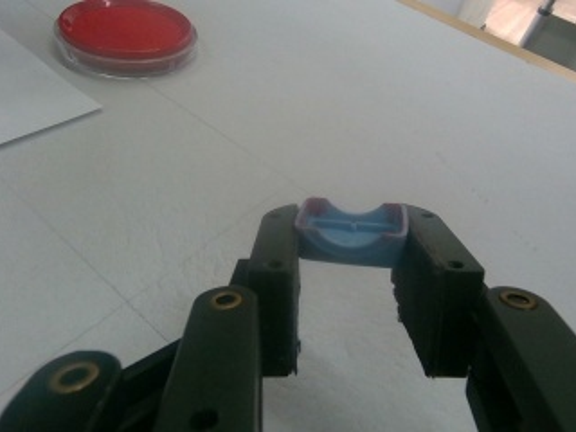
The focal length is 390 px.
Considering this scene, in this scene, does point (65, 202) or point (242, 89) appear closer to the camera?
point (65, 202)

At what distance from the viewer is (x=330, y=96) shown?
25.3cm

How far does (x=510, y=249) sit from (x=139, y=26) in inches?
9.79

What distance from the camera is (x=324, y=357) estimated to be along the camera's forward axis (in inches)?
5.34

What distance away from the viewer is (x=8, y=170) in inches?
6.72

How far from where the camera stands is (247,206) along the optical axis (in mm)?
178

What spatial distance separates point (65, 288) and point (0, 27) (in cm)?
19.7

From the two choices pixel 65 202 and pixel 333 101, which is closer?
pixel 65 202

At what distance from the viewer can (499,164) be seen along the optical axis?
0.764 feet

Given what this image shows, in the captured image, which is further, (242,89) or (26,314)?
(242,89)

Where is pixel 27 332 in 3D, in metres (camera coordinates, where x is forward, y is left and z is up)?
(0.128, 0.082, -0.037)

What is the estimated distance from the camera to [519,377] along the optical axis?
2.03 inches

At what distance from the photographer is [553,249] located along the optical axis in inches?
7.50

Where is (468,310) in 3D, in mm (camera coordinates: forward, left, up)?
(70, -34, -18)

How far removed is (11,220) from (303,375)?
0.124 metres

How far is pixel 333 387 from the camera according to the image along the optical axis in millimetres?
129

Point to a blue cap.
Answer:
(350, 236)

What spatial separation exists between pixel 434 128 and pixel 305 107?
0.086 metres
